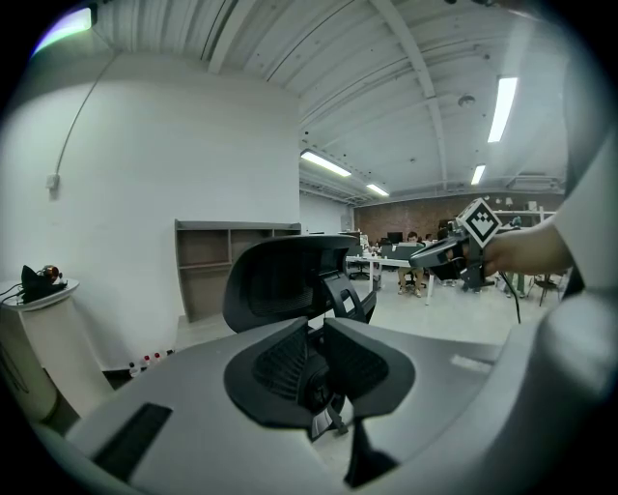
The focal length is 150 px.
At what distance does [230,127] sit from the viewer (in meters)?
0.90

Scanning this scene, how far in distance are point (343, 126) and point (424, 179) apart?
325.1 cm

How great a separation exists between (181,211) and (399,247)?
9.950ft

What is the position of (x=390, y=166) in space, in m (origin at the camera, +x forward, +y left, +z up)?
(3.085, -1.982, 2.002)

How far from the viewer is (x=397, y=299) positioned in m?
2.53

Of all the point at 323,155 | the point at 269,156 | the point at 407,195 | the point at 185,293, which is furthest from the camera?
the point at 407,195

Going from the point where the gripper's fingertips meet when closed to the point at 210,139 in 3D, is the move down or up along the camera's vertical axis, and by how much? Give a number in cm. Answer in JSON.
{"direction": "up", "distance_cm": 86.2}

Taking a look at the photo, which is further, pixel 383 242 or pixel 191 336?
pixel 383 242

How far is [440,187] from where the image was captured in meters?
3.69

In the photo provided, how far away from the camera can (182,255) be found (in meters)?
0.74

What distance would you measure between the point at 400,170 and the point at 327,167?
7.280 feet

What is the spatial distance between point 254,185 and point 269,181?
15.1 centimetres

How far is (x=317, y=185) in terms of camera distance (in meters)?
4.46

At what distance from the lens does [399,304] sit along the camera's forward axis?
7.636 ft

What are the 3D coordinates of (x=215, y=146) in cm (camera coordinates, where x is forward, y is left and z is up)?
(85.2, 71.1, 75.9)

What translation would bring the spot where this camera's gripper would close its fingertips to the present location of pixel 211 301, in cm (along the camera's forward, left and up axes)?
(76.5, 69.9, -32.4)

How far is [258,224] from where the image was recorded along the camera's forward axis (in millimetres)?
1100

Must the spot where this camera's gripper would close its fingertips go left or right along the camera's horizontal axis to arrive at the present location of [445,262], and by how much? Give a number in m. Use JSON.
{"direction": "right", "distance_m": 0.254}

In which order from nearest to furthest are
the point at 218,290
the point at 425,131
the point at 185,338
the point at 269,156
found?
the point at 185,338 < the point at 218,290 < the point at 269,156 < the point at 425,131

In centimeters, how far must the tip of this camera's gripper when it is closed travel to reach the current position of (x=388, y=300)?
300.8

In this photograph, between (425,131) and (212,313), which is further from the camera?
(425,131)

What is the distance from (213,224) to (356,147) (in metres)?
2.87

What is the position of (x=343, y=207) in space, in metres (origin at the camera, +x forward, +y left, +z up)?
(5.565, -1.289, 1.580)

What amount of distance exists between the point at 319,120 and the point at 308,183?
254.0 centimetres

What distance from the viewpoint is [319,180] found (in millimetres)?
3875

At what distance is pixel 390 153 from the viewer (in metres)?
2.52

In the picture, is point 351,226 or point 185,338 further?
point 351,226
